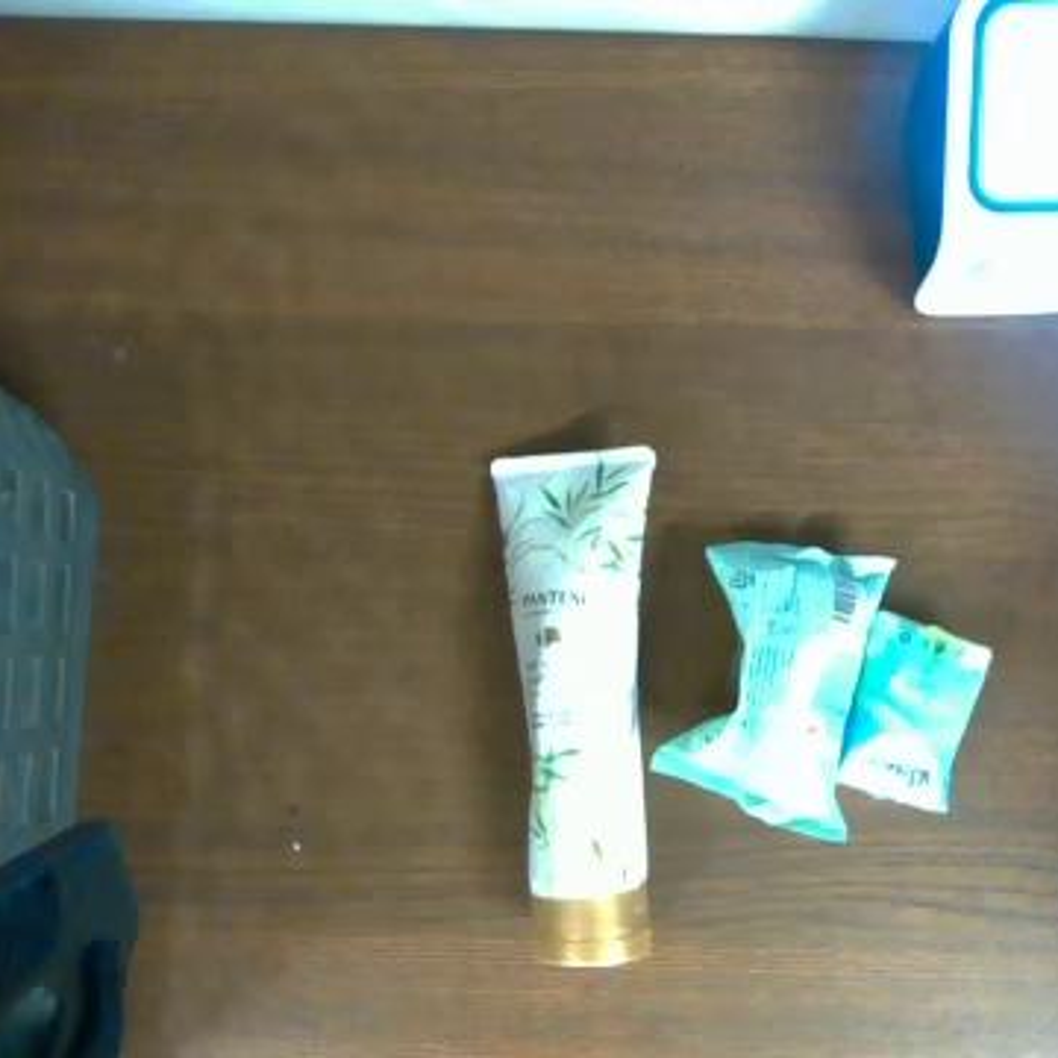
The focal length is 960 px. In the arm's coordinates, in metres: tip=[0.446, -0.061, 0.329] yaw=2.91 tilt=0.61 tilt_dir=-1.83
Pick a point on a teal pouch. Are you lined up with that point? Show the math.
Teal pouch: at (756, 753)
Where the gripper would land if it went straight down: (591, 722)
Error right in the image: about 0.067 m
Error up in the image: about -0.012 m
Image right, in the arm's axes = (cos(yaw), sin(yaw)) = (cos(2.91), sin(2.91)) = (-0.973, 0.230)
Image up, in the arm's axes = (-sin(yaw), cos(yaw)) = (-0.230, -0.973)
Move = error right * image right + error up * image up = 0.067 * (-0.973, 0.230) + (-0.012) * (-0.230, -0.973) = (-0.062, 0.027) m
Target = tip + move = (0.446, -0.061) + (-0.062, 0.027) = (0.384, -0.034) m
Distance to move = sqrt((-0.062)^2 + 0.027^2) = 0.068 m
Lined up (within 0.02 m)? 0.068 >= 0.02, so no
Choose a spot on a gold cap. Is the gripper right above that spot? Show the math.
Gold cap: at (592, 930)
Where the gripper would land if it went straight down: (591, 722)
Error right in the image: about 0.002 m
Error up in the image: about -0.082 m
Image right, in the arm's axes = (cos(yaw), sin(yaw)) = (cos(2.91), sin(2.91)) = (-0.973, 0.230)
Image up, in the arm's axes = (-sin(yaw), cos(yaw)) = (-0.230, -0.973)
Move = error right * image right + error up * image up = 0.002 * (-0.973, 0.230) + (-0.082) * (-0.230, -0.973) = (0.017, 0.080) m
Target = tip + move = (0.446, -0.061) + (0.017, 0.080) = (0.463, 0.019) m
Distance to move = sqrt(0.017^2 + 0.080^2) = 0.082 m
Lined up (within 0.02 m)? 0.082 >= 0.02, so no
